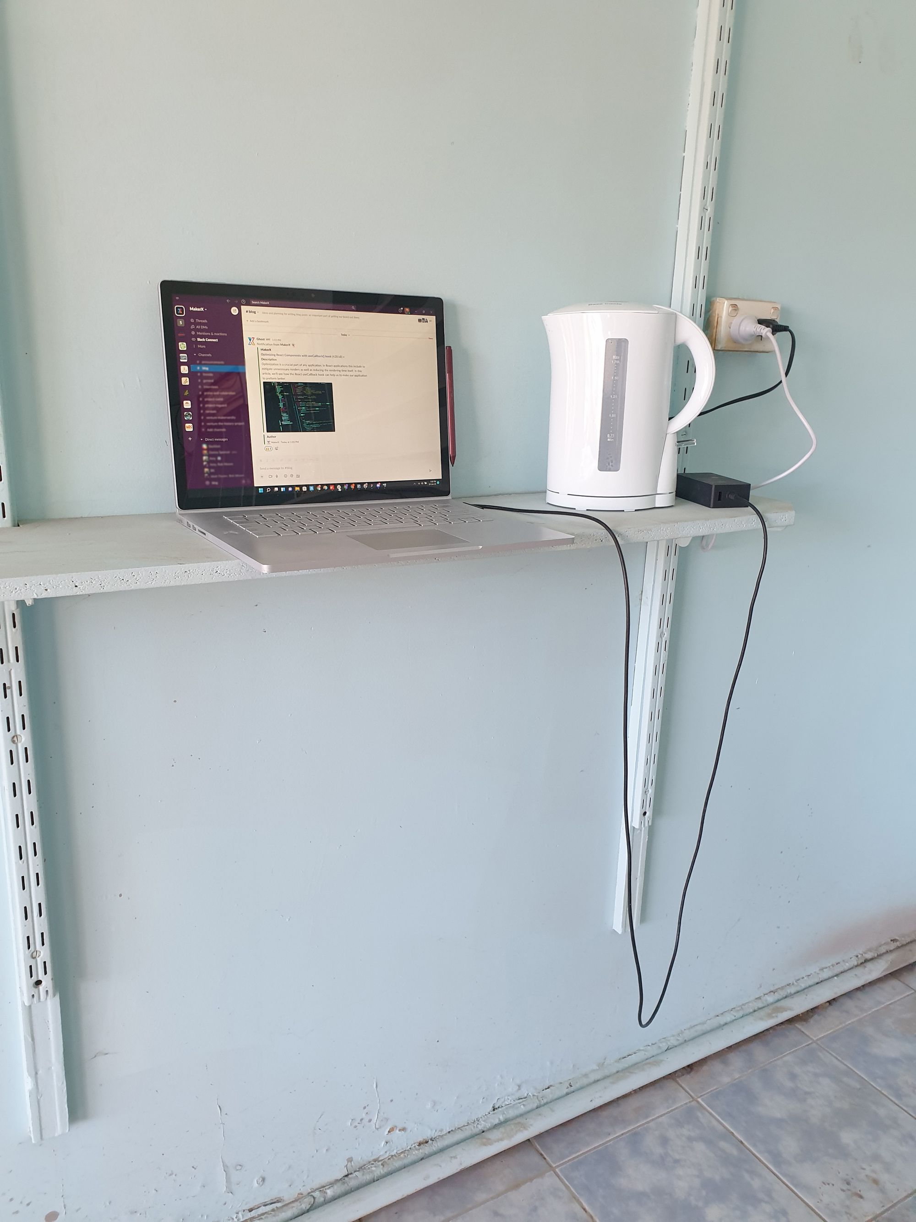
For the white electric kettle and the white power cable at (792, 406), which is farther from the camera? The white power cable sits farther back.
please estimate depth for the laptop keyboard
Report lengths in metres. It's about 1.13 m away.
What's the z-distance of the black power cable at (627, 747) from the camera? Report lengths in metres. Looks like 1.52 m.
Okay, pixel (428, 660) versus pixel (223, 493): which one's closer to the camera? Pixel (223, 493) is closer to the camera.
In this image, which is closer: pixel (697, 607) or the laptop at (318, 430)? The laptop at (318, 430) sits closer.
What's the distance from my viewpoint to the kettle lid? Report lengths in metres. The camera is 1.21 m from the kettle lid.
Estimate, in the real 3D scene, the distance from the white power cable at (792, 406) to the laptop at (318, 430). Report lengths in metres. approx 0.71 m
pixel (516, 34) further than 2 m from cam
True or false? false
